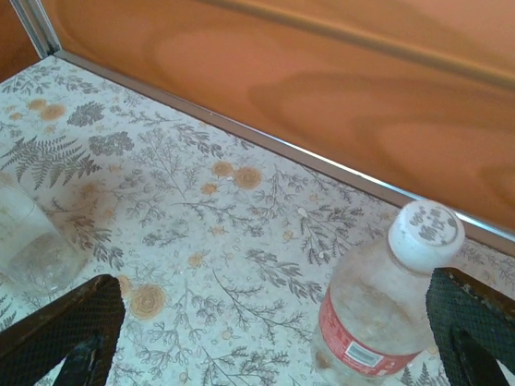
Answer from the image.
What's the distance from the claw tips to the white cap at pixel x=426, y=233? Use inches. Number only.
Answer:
3.7
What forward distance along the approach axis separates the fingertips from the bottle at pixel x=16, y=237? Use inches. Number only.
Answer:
7.6
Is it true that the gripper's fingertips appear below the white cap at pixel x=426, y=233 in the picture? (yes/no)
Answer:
yes
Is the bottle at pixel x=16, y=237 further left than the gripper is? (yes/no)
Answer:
yes
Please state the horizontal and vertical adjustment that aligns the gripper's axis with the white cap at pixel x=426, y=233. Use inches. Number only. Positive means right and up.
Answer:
[2.7, -1.1]
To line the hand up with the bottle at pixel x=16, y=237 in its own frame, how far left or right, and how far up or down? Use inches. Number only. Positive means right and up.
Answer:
[-9.4, -5.3]
